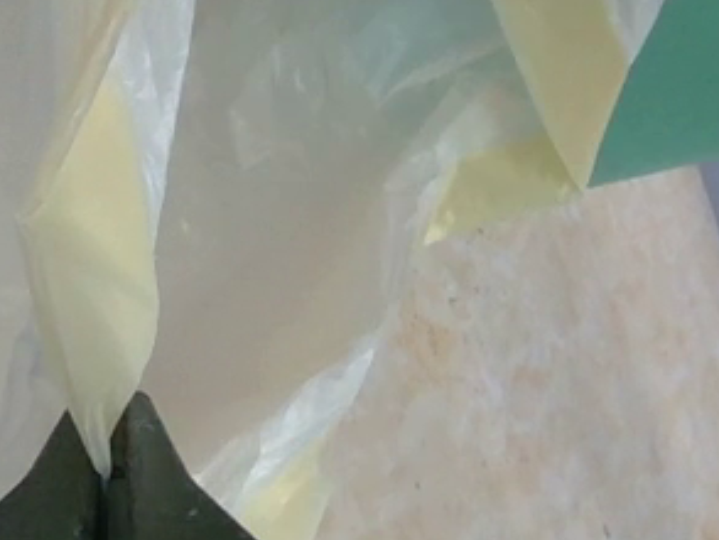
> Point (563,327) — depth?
583 mm
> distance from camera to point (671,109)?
441 mm
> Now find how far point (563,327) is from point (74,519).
504 mm
